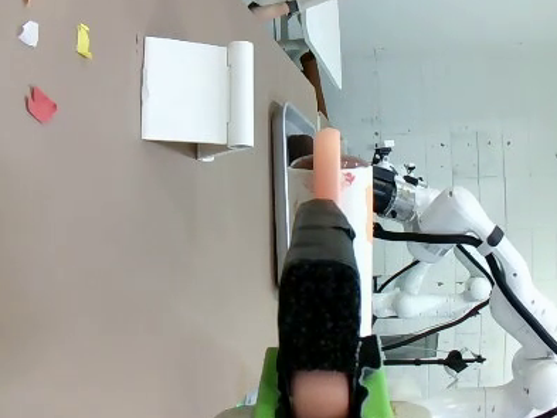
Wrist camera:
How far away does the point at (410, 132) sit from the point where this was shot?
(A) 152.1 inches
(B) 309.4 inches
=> A
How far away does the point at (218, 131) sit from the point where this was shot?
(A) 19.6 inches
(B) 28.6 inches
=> A
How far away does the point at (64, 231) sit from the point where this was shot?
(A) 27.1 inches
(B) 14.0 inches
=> B
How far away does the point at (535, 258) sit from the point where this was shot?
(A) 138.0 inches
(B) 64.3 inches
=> A
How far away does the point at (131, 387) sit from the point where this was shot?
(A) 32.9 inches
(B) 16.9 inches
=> B
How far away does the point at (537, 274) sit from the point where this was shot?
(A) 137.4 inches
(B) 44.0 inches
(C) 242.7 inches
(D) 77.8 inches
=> A
